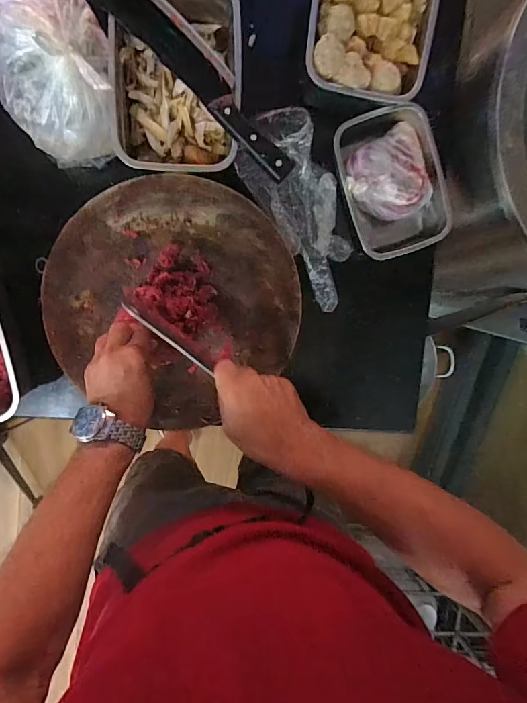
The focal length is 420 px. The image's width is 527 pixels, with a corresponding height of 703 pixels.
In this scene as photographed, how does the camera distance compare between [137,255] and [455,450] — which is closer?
[137,255]

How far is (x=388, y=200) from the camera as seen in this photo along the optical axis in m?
0.550

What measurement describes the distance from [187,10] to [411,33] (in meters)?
0.274

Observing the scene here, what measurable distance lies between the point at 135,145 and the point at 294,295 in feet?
0.935

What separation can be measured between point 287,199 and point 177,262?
180 mm

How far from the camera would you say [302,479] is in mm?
402

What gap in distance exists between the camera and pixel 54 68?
434 millimetres

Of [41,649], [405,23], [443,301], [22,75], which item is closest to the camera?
[41,649]

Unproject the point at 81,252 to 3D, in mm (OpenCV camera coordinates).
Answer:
(-235, -127, 520)

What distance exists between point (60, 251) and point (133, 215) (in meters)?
0.104

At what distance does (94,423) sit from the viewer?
417 millimetres

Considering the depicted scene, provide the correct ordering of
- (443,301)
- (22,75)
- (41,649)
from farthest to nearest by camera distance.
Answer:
(443,301), (22,75), (41,649)

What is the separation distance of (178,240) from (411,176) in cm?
31.1

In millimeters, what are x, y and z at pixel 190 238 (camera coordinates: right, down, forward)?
(-97, -149, 544)

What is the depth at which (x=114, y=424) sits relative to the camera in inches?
16.59

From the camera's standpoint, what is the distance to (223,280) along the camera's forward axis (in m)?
0.563

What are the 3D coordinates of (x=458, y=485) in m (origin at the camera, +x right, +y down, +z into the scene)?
(0.625, 0.434, 1.390)

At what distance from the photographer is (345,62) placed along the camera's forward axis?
49.2 centimetres

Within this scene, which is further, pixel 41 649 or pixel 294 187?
pixel 294 187

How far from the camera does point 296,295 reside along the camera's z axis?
1.885 feet

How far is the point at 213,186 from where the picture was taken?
0.537m

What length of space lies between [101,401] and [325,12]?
1.698 ft

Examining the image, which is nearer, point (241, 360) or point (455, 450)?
point (241, 360)
